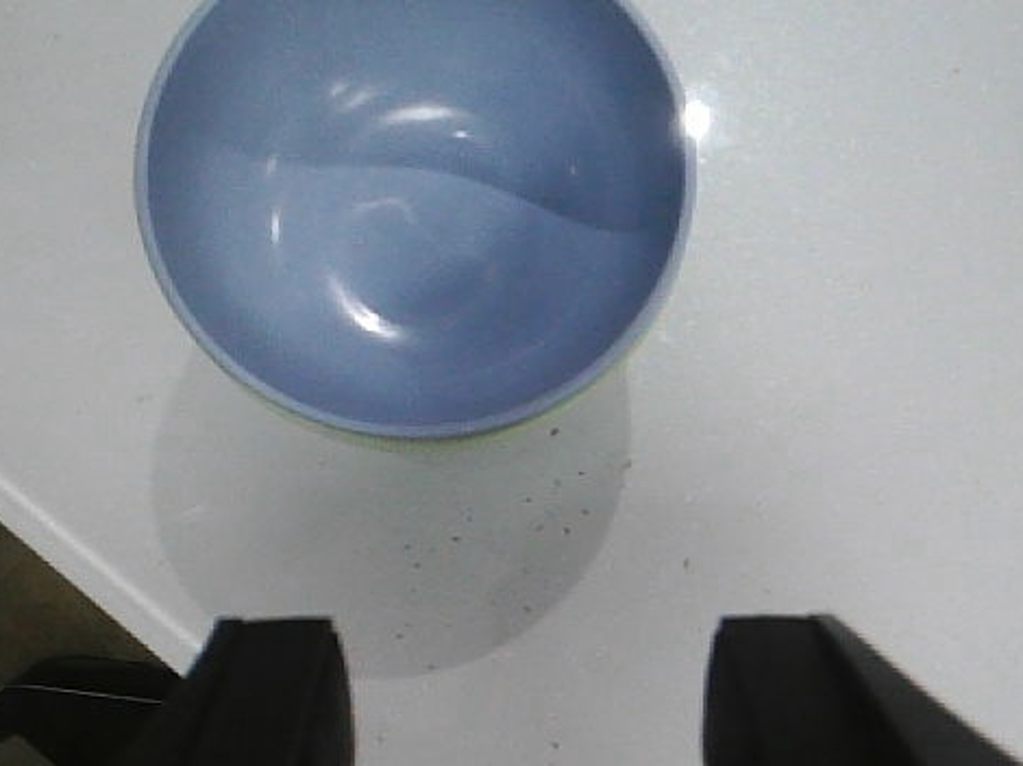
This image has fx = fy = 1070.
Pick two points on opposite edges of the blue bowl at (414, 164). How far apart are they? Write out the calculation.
Physical size ≈ 13.5 cm
Opposite edges: (138, 177), (691, 177)
Size in pixels = 691 - 138 = 553 px
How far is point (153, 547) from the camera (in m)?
0.314
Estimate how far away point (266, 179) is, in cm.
30.3
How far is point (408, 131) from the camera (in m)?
0.319
